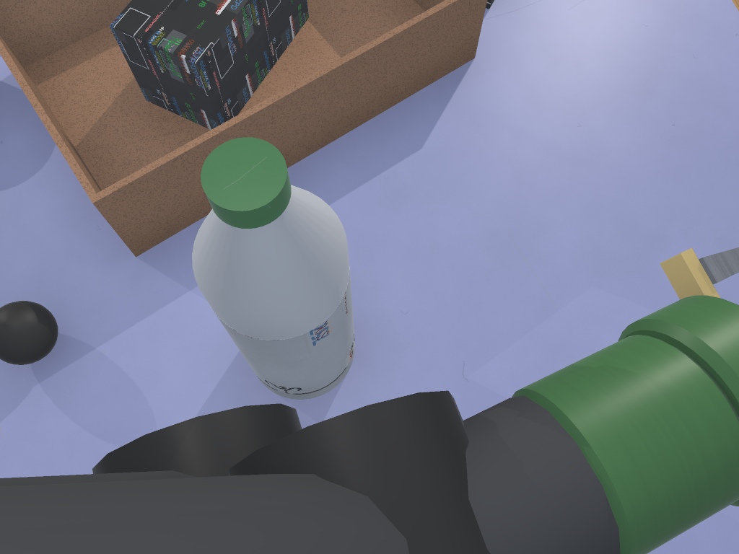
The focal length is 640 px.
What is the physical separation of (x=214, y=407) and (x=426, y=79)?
0.938 ft

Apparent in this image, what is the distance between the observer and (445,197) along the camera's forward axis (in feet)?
1.510

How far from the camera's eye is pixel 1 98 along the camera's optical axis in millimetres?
494

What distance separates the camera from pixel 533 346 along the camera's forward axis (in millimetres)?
417

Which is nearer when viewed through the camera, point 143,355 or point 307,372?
point 307,372

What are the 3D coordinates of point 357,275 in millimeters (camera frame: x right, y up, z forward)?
(-8, 1, 437)

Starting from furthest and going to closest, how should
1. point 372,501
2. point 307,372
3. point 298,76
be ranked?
point 298,76
point 307,372
point 372,501

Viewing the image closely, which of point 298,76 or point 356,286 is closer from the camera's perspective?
point 356,286

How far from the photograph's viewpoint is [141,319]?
0.424 metres

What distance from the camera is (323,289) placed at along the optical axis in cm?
27.0

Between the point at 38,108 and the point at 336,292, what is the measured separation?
0.252 metres

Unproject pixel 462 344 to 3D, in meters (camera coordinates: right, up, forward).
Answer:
(0.060, -0.044, 0.418)

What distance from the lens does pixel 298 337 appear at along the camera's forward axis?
0.290 meters

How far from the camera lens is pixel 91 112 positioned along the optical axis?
19.12 inches

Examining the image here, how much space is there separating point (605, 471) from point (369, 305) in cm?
23.9

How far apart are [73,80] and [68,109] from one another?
2.7cm

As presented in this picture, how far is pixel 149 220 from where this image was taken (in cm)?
41.8
